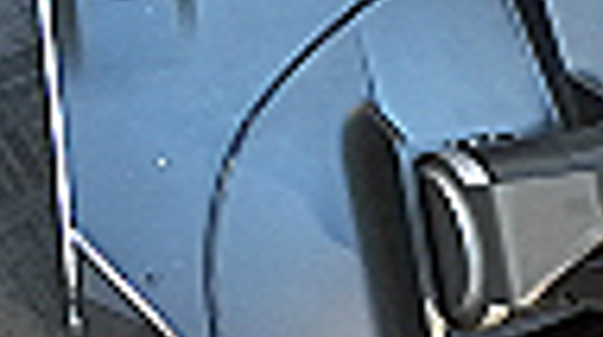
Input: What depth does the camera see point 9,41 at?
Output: ~663 mm
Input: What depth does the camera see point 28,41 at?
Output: ~667 mm
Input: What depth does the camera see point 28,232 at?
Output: ~656 mm
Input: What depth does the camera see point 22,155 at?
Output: ~659 mm
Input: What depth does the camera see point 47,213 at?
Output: ~662 mm
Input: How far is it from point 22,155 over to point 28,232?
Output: ~83 mm
